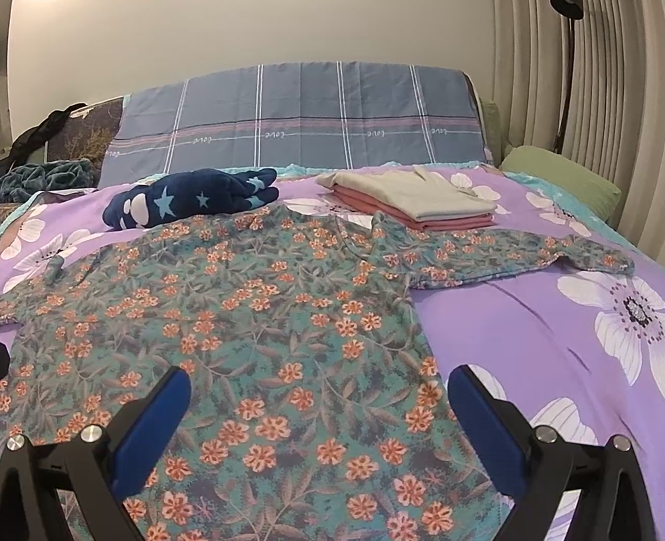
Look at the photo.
- Point (386, 152) is less than 200cm from camera, true? Yes or no?
- Yes
- I'd like the distance from the camera to point (400, 199). Give it in centimeters. A rough figure will do.
- Roughly 44cm
- Could you estimate how far point (453, 50) is from the camera? Give it in centimeters. A rough figure will do.
- Roughly 116cm
- Need depth of point (94, 53) from the camera. Give it in centimeters. A rough figure will do.
- Roughly 89cm
- What depth does the camera see point (393, 150) at? Give it in centimeters. A rough figure will do.
- Roughly 104cm
